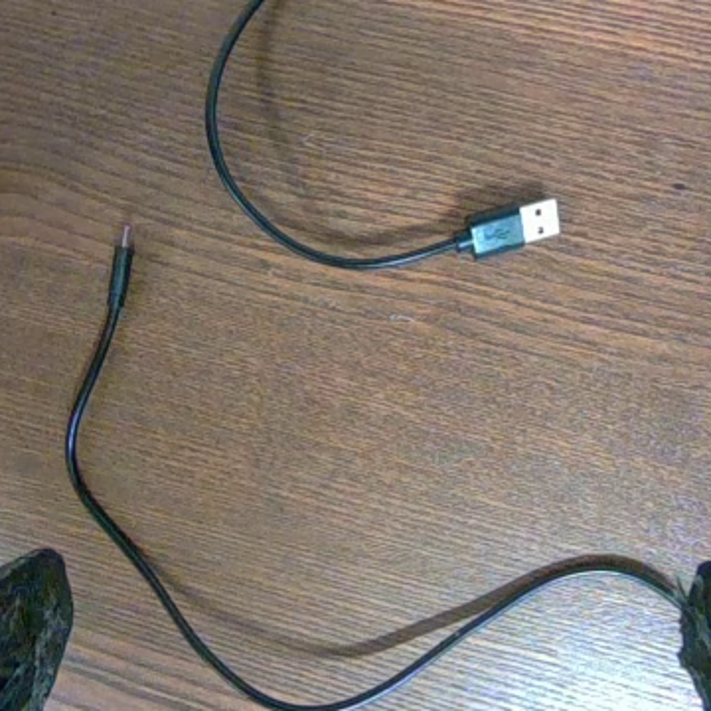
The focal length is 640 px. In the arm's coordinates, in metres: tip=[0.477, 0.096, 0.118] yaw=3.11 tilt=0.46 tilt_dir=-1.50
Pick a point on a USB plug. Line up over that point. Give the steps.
USB plug: at (504, 228)
Going straight down, the gripper lands at: (404, 468)
Gap right in the picture ≈ 0.032 m
Gap up in the picture ≈ 0.080 m
Picture right, in the arm's axes = (cos(yaw), sin(yaw)) = (cos(3.11), sin(3.11)) = (-1.000, 0.032)
Picture up, in the arm's axes = (-sin(yaw), cos(yaw)) = (-0.032, -1.000)
Move = gap right · picture right + gap up · picture up = 0.032 · (-1.000, 0.032) + 0.080 · (-0.032, -1.000) = (-0.035, -0.079) m
Target = tip + move = (0.477, 0.096) + (-0.035, -0.079) = (0.442, 0.017) m
Distance to move = √((-0.035)² + (-0.079)²) = 0.086 m
Lined up before the move (within 0.02 m)? 0.086 ≥ 0.02, so no
